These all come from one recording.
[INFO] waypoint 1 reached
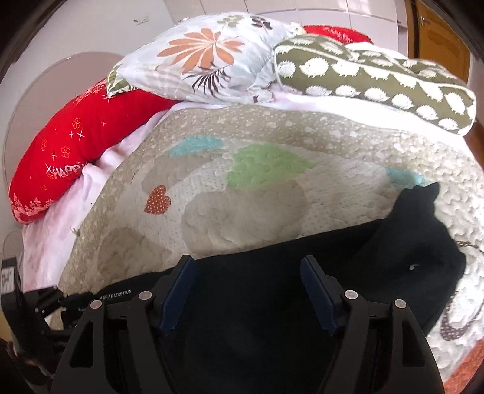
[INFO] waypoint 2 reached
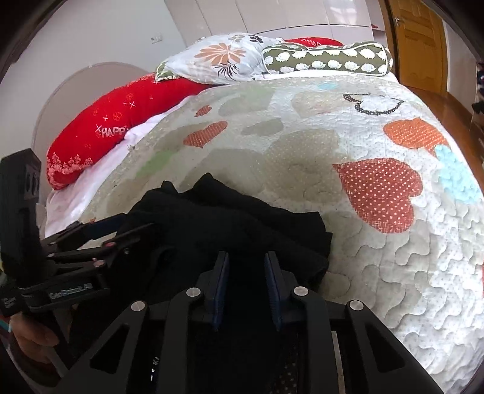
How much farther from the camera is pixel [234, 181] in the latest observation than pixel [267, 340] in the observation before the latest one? 101 mm
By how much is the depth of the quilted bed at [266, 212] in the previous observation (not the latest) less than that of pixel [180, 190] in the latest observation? 60 mm
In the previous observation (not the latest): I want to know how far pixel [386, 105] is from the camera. 204 mm
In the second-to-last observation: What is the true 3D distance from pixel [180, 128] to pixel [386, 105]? 374 mm
